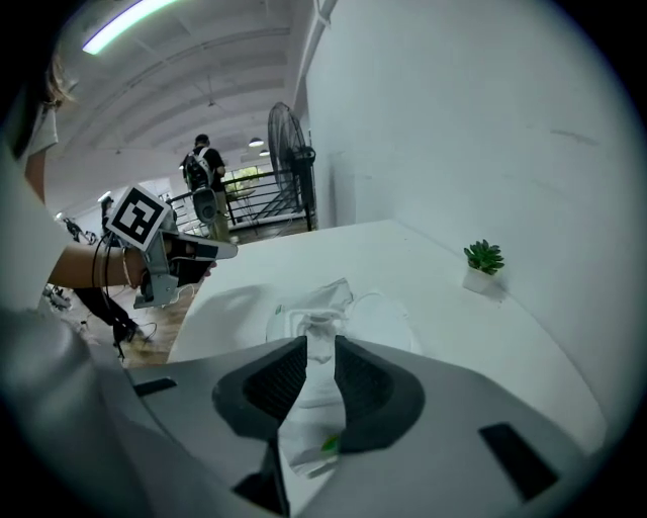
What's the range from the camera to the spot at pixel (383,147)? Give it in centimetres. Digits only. 46.6
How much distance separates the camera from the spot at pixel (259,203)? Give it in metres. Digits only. 2.696
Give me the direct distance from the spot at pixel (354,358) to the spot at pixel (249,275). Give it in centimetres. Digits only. 28.6
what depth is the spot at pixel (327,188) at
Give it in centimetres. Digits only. 131.3
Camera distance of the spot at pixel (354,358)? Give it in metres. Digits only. 0.081
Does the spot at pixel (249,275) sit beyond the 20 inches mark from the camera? Nope
